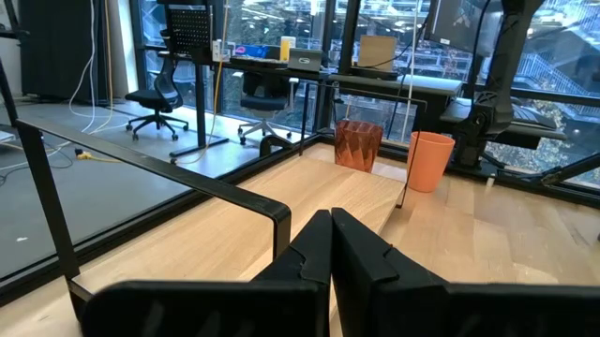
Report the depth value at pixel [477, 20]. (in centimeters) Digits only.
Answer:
94.5
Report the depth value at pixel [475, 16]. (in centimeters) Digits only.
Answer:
92.9
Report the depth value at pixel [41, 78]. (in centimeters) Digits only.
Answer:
385.9
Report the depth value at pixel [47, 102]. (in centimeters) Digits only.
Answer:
404.0
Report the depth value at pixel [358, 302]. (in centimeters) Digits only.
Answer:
6.9
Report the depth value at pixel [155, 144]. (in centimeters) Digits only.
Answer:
321.9
